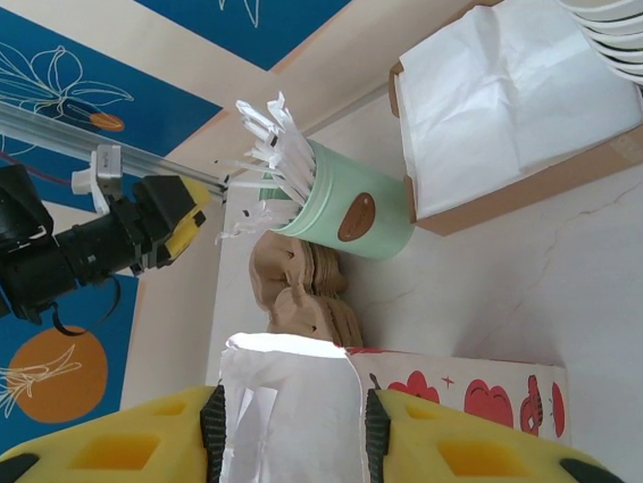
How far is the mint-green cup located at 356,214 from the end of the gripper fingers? Close to 39.1 centimeters.
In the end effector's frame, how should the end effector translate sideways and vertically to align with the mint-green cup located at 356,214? Move the gripper 6.5 centimeters right and 10.8 centimeters down.
